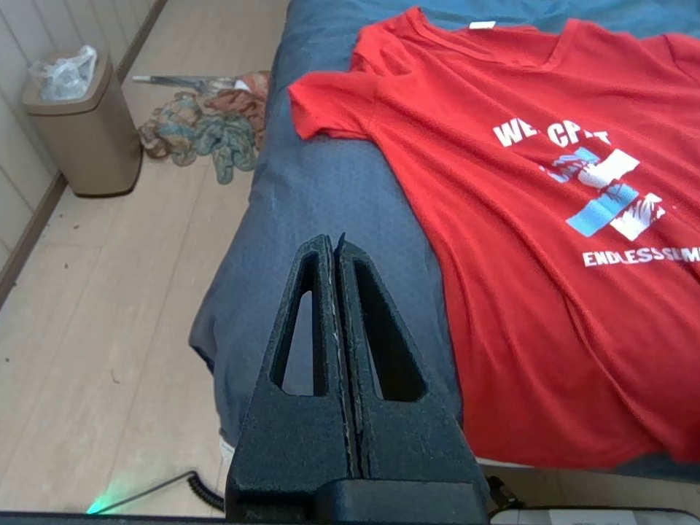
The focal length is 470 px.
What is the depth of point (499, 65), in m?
0.513
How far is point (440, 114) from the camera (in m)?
0.479
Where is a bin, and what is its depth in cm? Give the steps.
Position in the image: (84, 130)
Edge pixels: (49, 151), (129, 113)
Size in pixels = sqrt((129 - 49)^2 + (151 - 113)^2) = 89 px
True size ≈ 22.8 cm
Depth = focal length * true size / size in pixels = 470 * 22.8 / 89 = 120.4 cm
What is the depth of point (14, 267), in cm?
119.8
